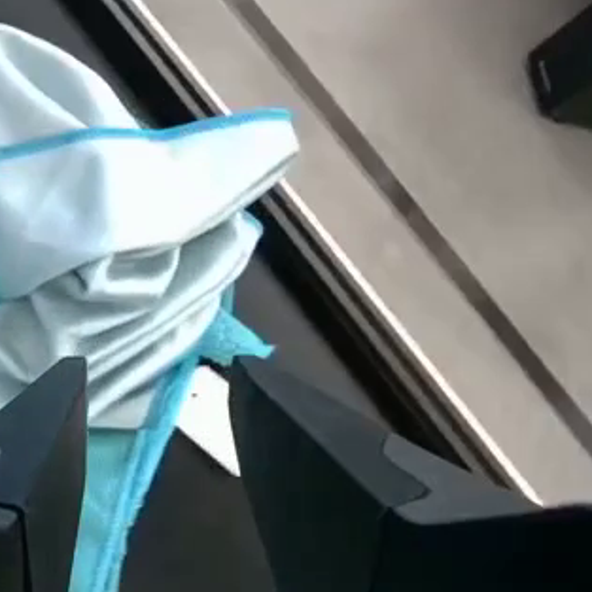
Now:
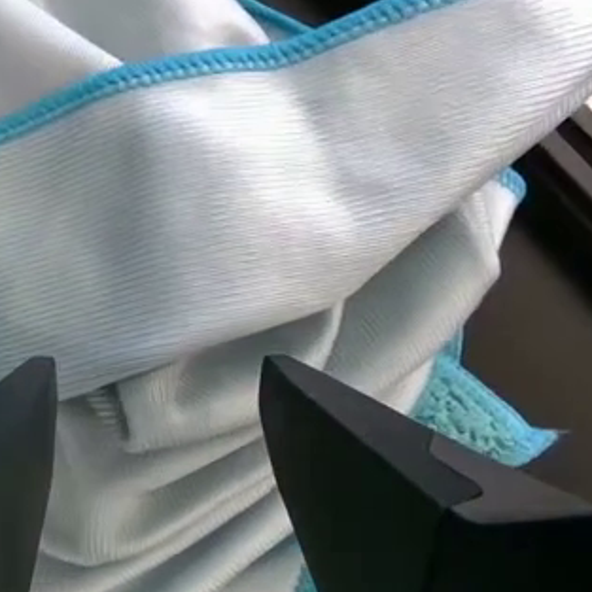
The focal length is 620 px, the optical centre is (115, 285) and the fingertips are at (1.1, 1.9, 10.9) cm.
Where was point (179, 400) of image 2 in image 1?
[106, 278]
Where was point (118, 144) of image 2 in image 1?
[85, 163]
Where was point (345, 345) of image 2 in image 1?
[178, 279]
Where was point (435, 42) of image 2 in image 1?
[221, 143]
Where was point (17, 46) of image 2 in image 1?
[33, 110]
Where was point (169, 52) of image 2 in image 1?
[106, 125]
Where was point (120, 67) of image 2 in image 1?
[86, 128]
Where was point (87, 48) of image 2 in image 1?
[68, 116]
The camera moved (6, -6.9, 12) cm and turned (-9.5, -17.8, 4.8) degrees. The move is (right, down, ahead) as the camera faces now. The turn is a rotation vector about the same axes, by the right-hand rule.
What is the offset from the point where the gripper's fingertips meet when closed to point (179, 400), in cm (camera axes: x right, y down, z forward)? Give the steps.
Same point in image 1: (106, 278)
Lens distortion: small
Corrected for the turn = (106, 278) rotated by (9.5, 17.8, -4.8) degrees = (301, 163)
Parallax in y = 163 - 400 = -237 px
Pixels from centre = 163 - 285 = -122 px
Depth = (focal length * move down - pixels from centre * move ahead) / parallax = (620 * (-6.9) - (-122) * 12) / (-237) = (-4278 - (-1464)) / (-237) = -2814 / (-237) = 11.9 cm
Right of the camera = (x - centre x) * depth / focal length = (179 - 115) * 11.9 / 620 = 1.2 cm
Down from the camera = (y - centre y) * depth / focal length = (400 - 285) * 11.9 / 620 = 2.2 cm
Offset = (right, down, depth) - fingertips = (1.2, 2.2, 11.9) - (1.1, 1.9, 10.9) = (0.1, 0.3, 1.0) cm
Between the fingers? maybe
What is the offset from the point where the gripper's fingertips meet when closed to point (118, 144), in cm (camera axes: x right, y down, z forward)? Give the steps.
Same point in image 1: (85, 163)
Lens distortion: small
Corrected for the turn = (85, 163) rotated by (9.5, 17.8, -4.8) degrees = (269, 40)
Parallax in x = 269 - 118 = 151 px
Pixels from centre = 269 - 115 = 154 px
Depth = (focal length * move right - pixels from centre * move ahead) / parallax = (620 * 6 - 154 * 12) / 151 = (3720 - 1848) / 151 = 1872 / 151 = 12.4 cm
Right of the camera = (x - centre x) * depth / focal length = (118 - 115) * 12.4 / 620 = 0.1 cm
Down from the camera = (y - centre y) * depth / focal length = (144 - 285) * 12.4 / 620 = -2.8 cm
Offset = (right, down, depth) - fingertips = (0.1, -2.8, 12.4) - (1.1, 1.9, 10.9) = (-1.0, -4.7, 1.5) cm
Between the fingers? no
